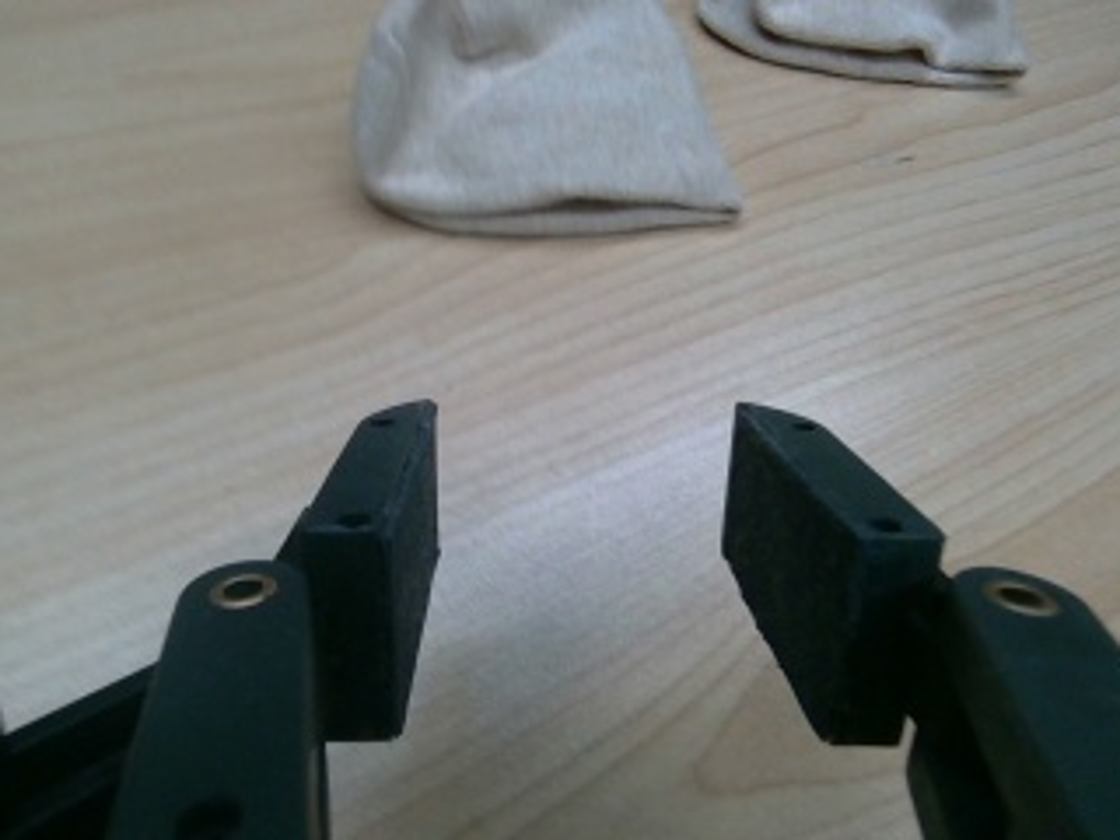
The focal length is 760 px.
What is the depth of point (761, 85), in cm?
22.6
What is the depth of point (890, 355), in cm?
16.6
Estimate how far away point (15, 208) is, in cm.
17.2
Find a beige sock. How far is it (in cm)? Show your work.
Pixel: (533, 131)
Edge pixels: (355, 117), (705, 117)
Size in pixels = 705 - 355 = 350 px
Physical size: about 9.4 cm
Distance from the camera = focal length * physical size / size in pixels = 760 * 9.4 / 350 = 20.4 cm
